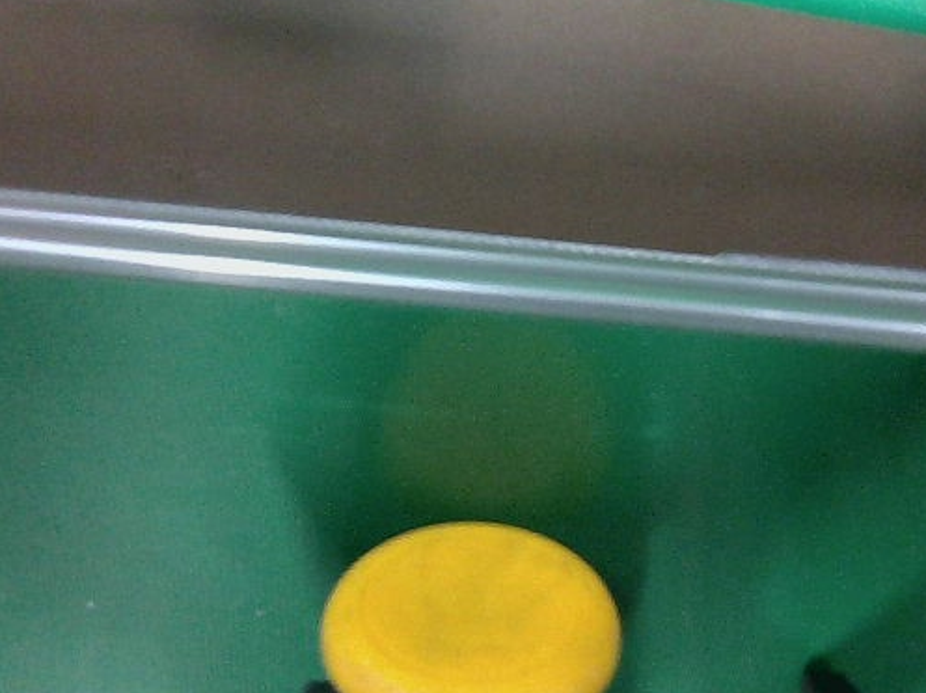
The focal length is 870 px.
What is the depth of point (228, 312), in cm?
11.5
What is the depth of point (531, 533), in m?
0.129
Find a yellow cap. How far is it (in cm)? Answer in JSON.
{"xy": [472, 634], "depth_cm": 11.4}
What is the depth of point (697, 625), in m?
0.138
